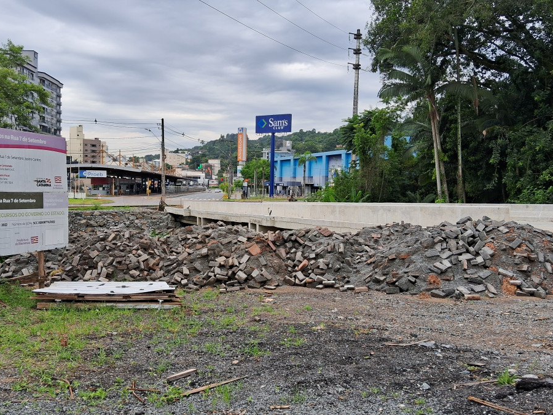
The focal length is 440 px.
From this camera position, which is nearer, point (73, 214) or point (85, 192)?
point (73, 214)

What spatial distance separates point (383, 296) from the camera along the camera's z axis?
27.1 feet

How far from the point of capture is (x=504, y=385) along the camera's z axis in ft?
12.6

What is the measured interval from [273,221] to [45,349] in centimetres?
1391

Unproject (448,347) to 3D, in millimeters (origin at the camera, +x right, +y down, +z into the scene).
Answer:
(1835, 1506, 4925)

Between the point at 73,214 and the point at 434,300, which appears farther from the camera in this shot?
the point at 73,214

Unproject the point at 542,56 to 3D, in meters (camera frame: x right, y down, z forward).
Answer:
(13.13, -7.45, 23.05)

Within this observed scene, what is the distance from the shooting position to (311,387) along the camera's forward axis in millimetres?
3788

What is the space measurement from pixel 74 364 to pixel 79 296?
8.18ft

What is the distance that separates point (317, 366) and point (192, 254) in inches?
268

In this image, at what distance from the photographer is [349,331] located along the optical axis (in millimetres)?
5598

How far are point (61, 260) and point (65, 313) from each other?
25.0 ft

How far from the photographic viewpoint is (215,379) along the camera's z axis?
12.8ft

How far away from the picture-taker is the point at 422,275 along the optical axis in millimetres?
8668

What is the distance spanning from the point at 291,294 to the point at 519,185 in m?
18.6

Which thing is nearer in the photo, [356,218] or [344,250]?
[344,250]

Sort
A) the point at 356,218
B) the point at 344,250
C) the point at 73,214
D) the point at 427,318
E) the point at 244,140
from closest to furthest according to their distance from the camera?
the point at 427,318
the point at 344,250
the point at 356,218
the point at 73,214
the point at 244,140

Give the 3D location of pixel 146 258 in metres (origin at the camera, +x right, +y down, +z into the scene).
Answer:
(-3.22, 1.26, 10.78)

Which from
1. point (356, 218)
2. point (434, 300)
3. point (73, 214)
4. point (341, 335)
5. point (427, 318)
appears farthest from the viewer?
point (73, 214)

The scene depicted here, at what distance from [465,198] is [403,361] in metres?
25.3

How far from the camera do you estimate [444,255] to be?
8.89 m

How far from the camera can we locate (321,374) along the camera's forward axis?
13.4 ft

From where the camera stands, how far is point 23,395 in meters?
3.43
